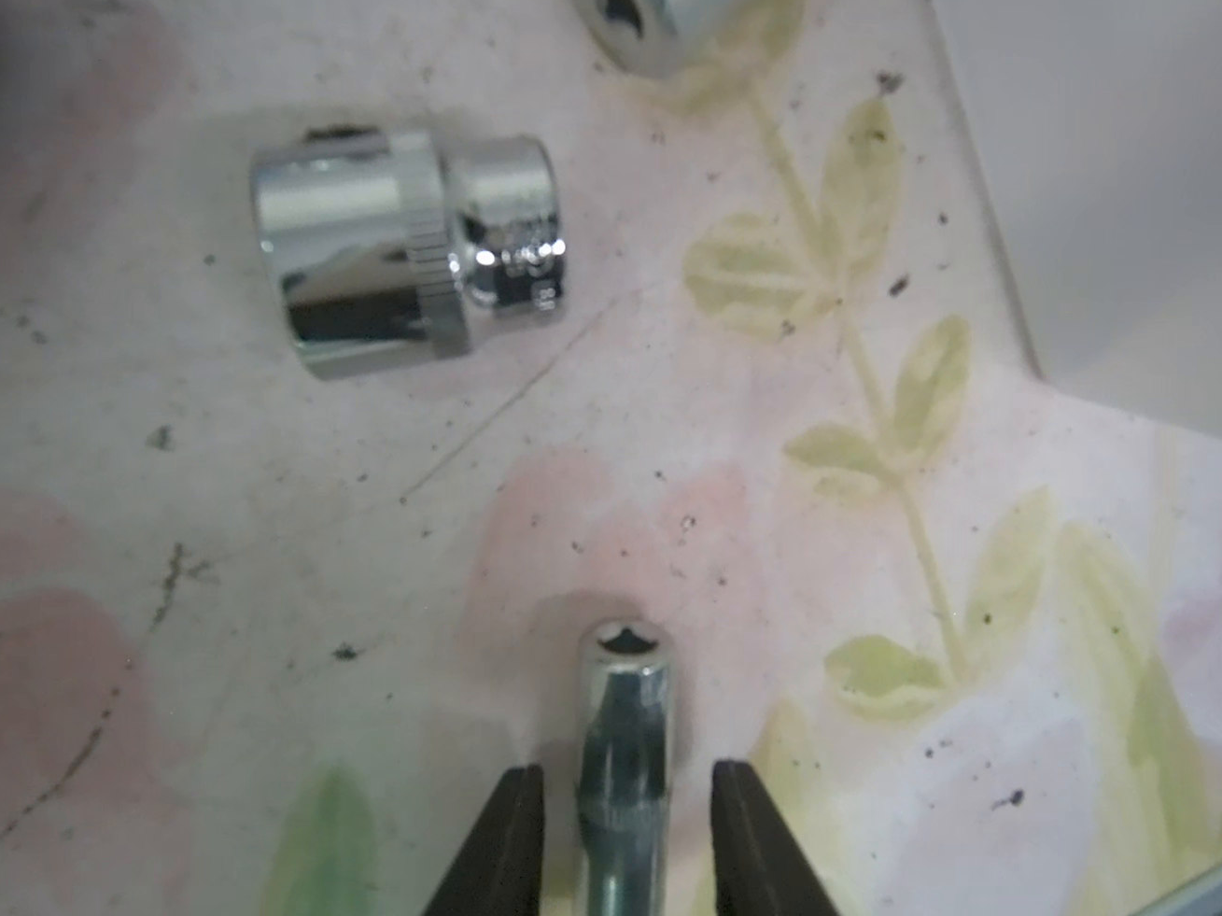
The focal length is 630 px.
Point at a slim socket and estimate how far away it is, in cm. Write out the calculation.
Position in the image: (622, 812)
Edge pixels: (576, 797), (670, 801)
Size in pixels = √((670 − 576)² + (801 − 797)²) = 94 px
Actual size ≈ 1.4 cm
Distance = focal length × actual size ÷ size in pixels = 630 × 1.4 ÷ 94 = 9.4 cm
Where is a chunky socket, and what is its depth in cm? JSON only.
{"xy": [412, 250], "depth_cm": 6.3}
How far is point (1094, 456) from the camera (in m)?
0.12
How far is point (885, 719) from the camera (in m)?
0.12
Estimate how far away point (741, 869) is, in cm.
7.5
